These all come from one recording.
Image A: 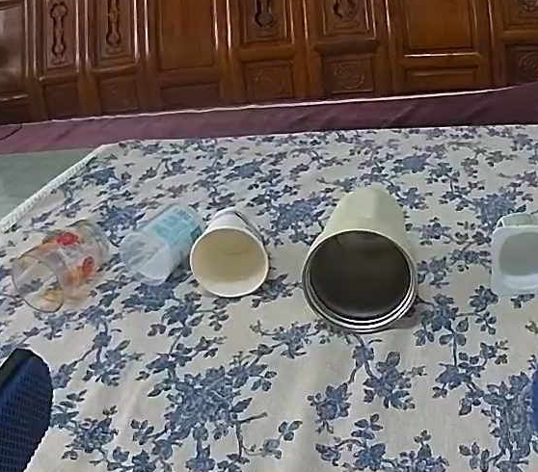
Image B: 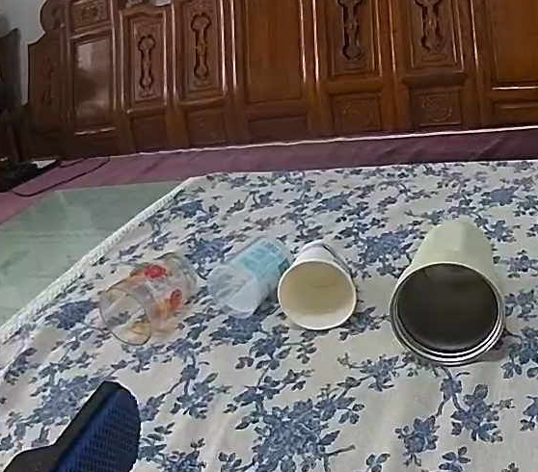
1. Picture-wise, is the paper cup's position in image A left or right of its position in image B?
left
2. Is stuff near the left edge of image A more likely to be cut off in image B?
no
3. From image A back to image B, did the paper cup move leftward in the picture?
no
